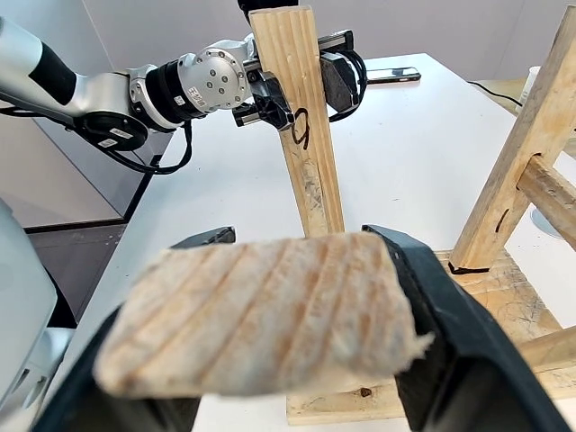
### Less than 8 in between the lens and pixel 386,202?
no

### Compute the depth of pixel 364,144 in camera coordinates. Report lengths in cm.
roughly 52.1 cm

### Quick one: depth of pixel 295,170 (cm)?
roughly 20.6 cm

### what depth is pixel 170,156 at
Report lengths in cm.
roughly 55.0 cm

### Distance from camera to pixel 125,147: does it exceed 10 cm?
yes

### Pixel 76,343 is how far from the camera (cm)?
roughly 28.3 cm

